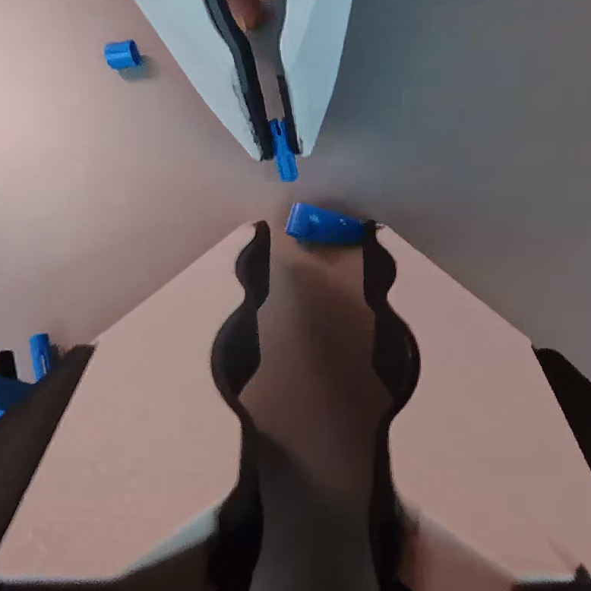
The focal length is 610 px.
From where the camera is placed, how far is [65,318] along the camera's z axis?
16.8 cm

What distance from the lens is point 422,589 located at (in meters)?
0.074

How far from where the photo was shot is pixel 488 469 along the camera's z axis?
0.245 ft

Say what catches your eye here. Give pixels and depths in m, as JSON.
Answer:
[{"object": "small blue bush", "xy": [122, 57], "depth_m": 0.181}, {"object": "blue connector", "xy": [0, 379], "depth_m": 0.136}, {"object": "pin", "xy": [282, 148], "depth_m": 0.151}]

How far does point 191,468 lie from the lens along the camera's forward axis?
7.6cm

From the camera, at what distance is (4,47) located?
20.0 centimetres

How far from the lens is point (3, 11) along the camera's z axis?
0.670 ft

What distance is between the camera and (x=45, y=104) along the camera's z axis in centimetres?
19.0
